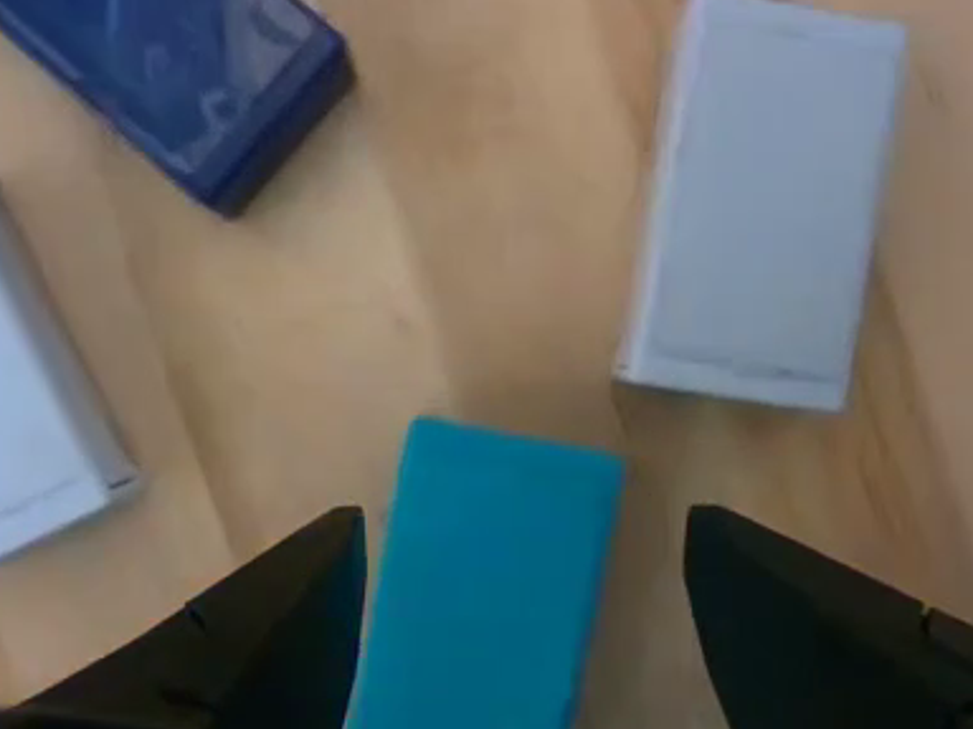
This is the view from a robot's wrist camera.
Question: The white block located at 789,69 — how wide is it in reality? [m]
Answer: 0.035 m

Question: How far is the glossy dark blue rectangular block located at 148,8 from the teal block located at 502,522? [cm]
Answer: 9.6 cm

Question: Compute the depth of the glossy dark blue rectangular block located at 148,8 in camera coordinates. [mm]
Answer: 125 mm

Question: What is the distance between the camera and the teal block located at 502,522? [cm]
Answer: 12.7 cm

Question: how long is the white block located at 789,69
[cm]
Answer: 6.1 cm

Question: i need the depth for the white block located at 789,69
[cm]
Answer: 12.6 cm

